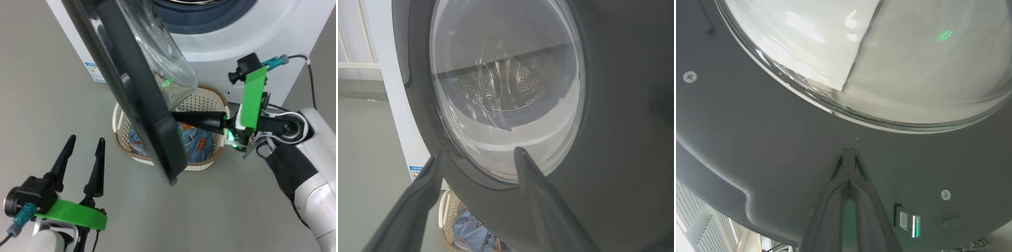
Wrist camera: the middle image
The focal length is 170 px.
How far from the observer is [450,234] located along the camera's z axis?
0.412 m

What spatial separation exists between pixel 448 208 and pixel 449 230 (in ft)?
0.165

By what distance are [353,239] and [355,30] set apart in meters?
1.069

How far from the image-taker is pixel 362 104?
1.012 meters

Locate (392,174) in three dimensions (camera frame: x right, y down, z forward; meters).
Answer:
(-0.441, 0.194, 0.627)

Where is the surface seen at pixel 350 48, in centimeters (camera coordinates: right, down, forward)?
(-93.5, -47.1, 90.0)

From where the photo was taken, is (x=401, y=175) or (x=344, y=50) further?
(x=344, y=50)

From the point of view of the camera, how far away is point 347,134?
2.513ft

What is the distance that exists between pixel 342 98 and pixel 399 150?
2.288 feet

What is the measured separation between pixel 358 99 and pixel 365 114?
245 millimetres

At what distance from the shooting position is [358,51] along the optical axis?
3.014ft

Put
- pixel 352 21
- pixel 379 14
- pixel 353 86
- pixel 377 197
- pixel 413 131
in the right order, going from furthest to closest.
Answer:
1. pixel 353 86
2. pixel 352 21
3. pixel 377 197
4. pixel 413 131
5. pixel 379 14

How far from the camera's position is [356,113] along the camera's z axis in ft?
3.041

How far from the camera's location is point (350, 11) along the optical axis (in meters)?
0.804

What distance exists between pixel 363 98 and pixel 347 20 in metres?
0.454

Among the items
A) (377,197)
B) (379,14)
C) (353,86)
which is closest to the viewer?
(379,14)

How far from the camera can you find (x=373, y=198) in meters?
0.536

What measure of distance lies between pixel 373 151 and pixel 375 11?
635 millimetres

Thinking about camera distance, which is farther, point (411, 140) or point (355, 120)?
point (355, 120)

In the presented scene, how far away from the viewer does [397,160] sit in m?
0.689

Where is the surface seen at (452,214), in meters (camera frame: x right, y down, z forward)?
(-0.145, 0.243, 0.463)

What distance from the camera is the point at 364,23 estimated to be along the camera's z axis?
831 millimetres

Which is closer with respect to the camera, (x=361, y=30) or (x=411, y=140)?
(x=411, y=140)
